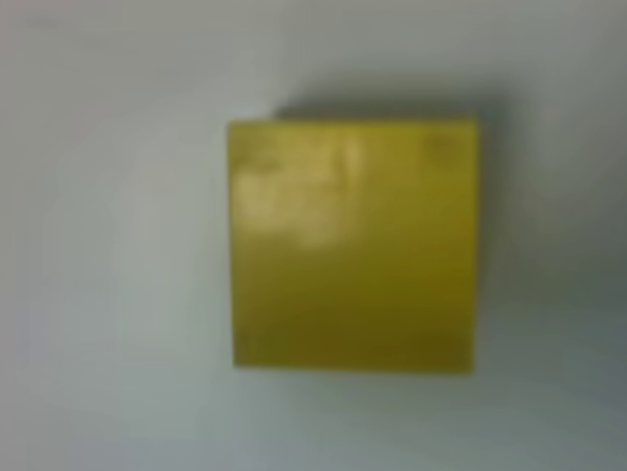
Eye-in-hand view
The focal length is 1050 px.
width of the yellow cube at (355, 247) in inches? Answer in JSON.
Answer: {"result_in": 1.5}
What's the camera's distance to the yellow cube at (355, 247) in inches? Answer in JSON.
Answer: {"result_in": 6.5}
